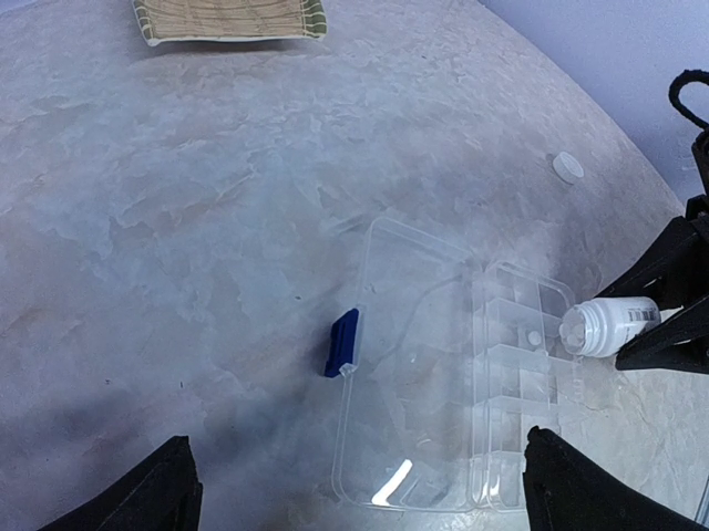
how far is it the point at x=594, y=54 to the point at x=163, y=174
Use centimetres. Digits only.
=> 69.0
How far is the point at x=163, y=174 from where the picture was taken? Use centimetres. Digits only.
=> 18.2
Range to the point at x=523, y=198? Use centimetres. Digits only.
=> 27.2
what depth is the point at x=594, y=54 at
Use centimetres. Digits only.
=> 52.0
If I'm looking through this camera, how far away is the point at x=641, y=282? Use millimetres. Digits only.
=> 181
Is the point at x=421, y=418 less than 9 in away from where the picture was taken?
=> Yes
